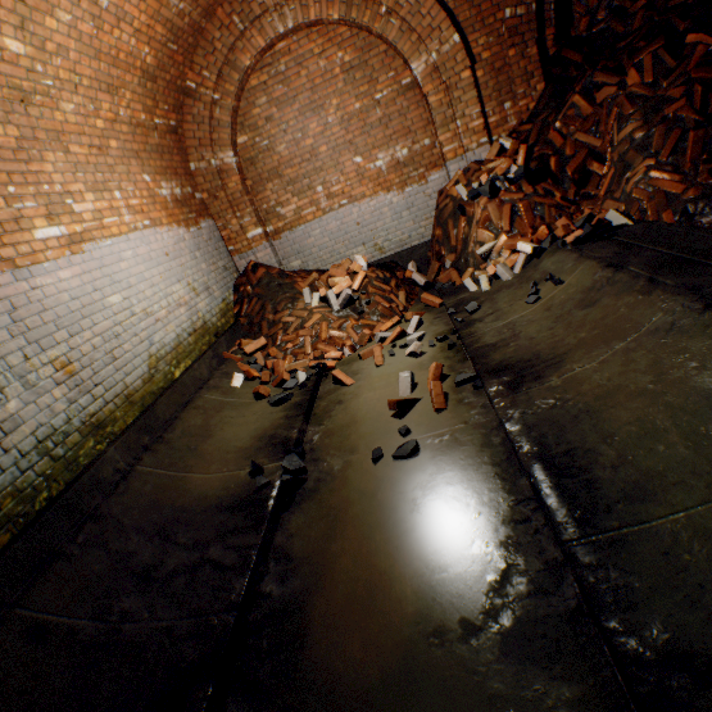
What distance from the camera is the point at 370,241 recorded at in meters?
7.22

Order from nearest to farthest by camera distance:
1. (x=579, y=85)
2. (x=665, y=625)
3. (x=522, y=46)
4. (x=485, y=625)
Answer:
(x=665, y=625) → (x=485, y=625) → (x=579, y=85) → (x=522, y=46)

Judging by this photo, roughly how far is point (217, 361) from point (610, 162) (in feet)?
17.8

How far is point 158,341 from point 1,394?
1.83m

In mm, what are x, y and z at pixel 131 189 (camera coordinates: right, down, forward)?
(-2709, -2014, 4809)

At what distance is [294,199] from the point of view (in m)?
7.00

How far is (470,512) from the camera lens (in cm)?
237

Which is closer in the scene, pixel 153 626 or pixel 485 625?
pixel 485 625

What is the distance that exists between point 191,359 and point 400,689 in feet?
13.8

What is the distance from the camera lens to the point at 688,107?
406 cm

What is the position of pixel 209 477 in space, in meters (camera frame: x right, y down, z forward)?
(-1.22, 1.01, 3.41)

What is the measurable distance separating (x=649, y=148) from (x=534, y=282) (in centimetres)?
187

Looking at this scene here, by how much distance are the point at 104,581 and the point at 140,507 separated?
612mm

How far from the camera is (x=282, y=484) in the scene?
3128 mm

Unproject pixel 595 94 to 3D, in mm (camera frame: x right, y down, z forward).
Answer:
(2863, -3137, 4916)

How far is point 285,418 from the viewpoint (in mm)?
4015

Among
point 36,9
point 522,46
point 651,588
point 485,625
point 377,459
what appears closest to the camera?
point 651,588

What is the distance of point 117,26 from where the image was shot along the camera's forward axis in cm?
424

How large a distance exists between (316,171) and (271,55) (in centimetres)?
177

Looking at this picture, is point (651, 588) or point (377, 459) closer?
point (651, 588)

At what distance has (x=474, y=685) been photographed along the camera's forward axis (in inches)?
64.2

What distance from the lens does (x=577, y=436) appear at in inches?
93.5

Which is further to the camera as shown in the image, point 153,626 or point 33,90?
point 33,90
